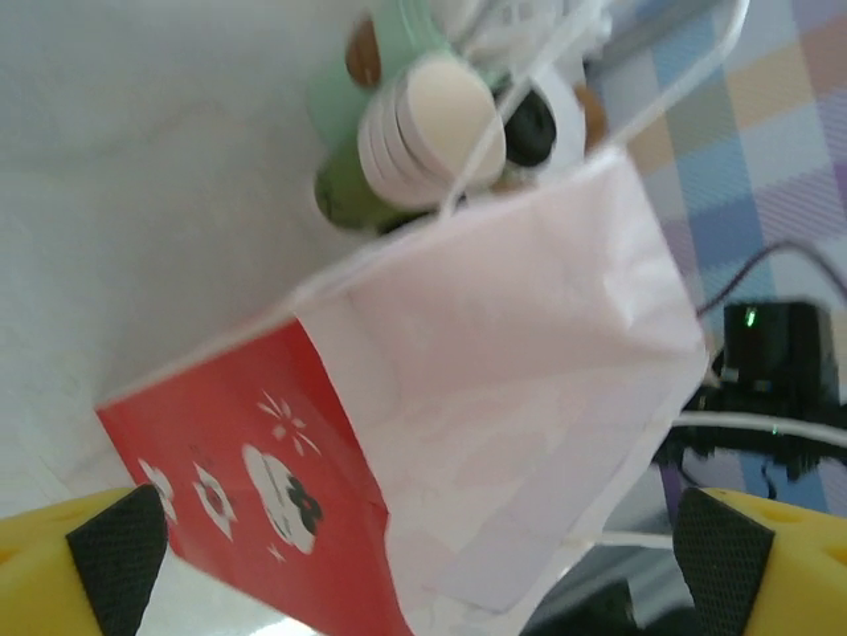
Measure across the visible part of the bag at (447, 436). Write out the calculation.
True span ≈ 28.8 cm
Opposite edges: (211, 573), (687, 298)
Span in pixels = √((687 − 211)² + (573 − 298)²) = 550 px
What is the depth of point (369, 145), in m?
0.351
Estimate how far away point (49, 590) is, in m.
0.066
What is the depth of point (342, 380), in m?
0.421
